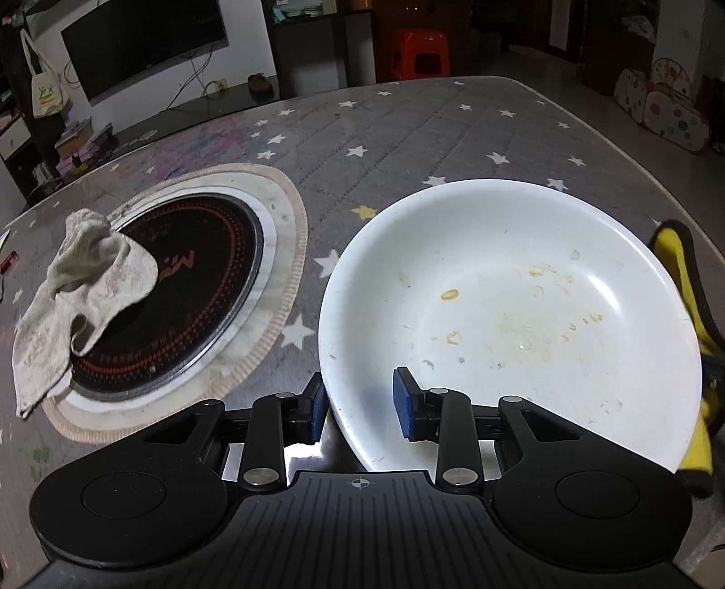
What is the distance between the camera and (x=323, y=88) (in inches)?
72.92

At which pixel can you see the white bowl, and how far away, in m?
(508, 317), 0.184 m

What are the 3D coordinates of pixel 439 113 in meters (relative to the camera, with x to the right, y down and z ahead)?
(0.105, -0.245, 0.393)

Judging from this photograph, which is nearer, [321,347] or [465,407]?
[465,407]

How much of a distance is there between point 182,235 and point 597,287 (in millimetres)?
347

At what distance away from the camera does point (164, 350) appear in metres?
0.214

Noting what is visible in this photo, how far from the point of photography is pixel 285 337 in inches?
8.22

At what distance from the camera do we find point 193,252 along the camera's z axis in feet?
0.895

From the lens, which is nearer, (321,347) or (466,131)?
(321,347)

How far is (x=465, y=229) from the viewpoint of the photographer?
204mm

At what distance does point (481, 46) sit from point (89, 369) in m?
4.446

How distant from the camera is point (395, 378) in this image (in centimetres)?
13.8

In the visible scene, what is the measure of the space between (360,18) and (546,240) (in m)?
2.177

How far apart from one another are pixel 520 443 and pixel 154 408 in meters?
0.213

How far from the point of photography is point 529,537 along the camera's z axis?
4.0cm

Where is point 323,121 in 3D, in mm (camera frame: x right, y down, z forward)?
(-48, -230, 399)

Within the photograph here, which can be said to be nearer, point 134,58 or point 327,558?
point 327,558

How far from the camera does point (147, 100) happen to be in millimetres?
1663

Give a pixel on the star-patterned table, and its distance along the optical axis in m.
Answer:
(408,132), 0.361 m
